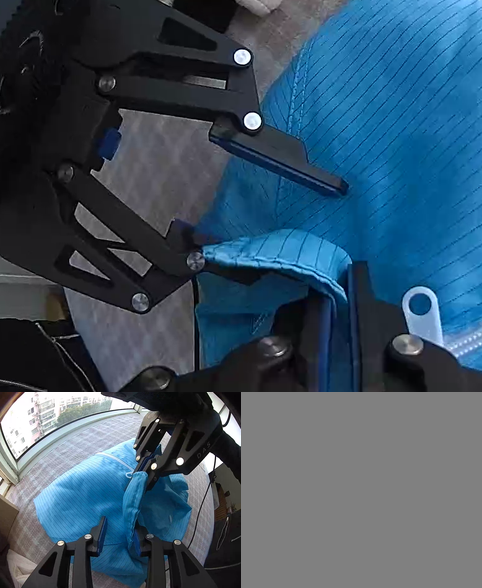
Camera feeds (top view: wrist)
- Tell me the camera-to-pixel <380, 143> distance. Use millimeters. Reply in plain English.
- It's 126 mm away.
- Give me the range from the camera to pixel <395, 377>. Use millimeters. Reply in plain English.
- Pixel <395, 377> sits about 64 mm away.
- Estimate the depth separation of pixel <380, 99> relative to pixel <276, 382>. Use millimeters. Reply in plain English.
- by 58 mm
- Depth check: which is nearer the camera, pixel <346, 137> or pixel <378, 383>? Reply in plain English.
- Should be pixel <378, 383>.
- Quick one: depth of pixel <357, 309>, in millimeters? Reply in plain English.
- Pixel <357, 309> sits about 86 mm away.
